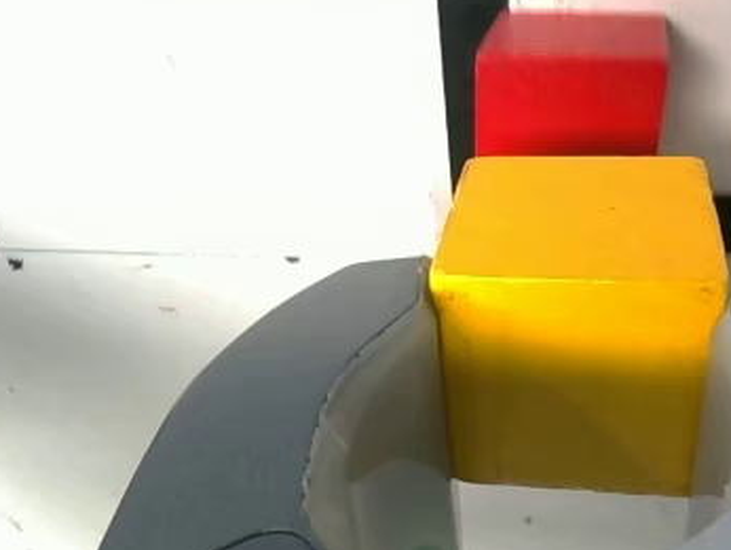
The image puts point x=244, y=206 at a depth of 0.257 m.
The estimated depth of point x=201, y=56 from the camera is 0.237 m.
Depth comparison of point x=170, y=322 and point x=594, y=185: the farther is point x=170, y=322.
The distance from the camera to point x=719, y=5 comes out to 0.193 m.
